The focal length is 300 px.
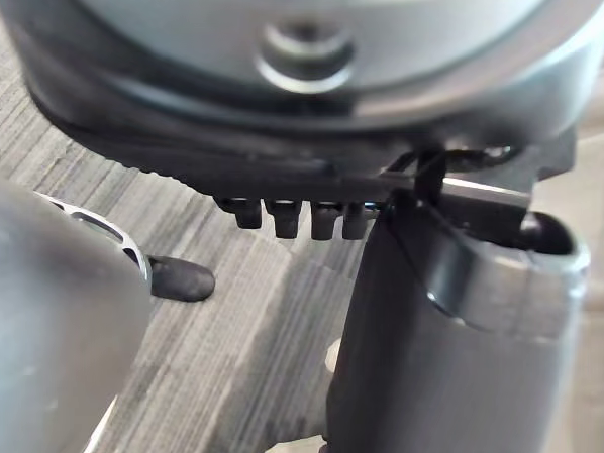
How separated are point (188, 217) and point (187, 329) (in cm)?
20.7

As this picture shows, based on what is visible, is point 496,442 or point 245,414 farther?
point 245,414

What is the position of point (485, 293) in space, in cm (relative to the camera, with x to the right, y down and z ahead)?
(2.6, 1.0, 4.2)

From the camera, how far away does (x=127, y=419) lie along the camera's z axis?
0.493 m

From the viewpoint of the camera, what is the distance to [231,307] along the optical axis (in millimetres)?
576

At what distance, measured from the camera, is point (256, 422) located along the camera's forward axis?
21.62 inches

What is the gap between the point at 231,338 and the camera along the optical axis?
0.565m

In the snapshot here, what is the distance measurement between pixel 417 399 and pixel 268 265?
574mm

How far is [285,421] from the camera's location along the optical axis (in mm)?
563

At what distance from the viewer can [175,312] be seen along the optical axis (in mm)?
546

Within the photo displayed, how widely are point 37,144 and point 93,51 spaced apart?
25.84 inches

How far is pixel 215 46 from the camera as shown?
4.6 cm

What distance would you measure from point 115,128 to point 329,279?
0.609 meters

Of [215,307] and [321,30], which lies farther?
[215,307]

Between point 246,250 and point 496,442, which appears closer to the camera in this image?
point 496,442

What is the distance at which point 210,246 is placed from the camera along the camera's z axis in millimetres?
585

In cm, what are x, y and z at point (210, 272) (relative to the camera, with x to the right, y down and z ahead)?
(-17.4, 9.0, 57.6)

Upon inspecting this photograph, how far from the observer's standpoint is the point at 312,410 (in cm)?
58.2

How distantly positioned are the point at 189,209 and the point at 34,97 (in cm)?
55.4

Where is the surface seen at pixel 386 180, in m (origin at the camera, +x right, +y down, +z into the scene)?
(0.018, -0.010, 0.063)
